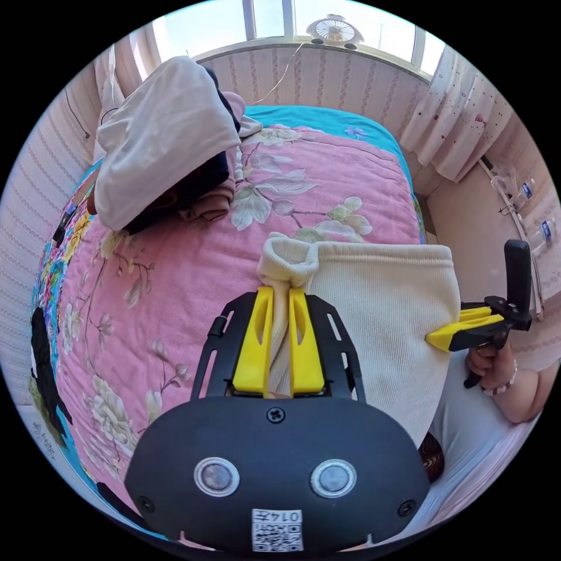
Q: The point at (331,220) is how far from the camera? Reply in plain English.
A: Around 24.4cm.
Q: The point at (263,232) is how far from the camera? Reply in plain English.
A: Around 24.0cm.
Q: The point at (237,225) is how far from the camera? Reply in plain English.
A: Around 24.6cm.
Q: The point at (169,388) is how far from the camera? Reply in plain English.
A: Around 17.1cm.
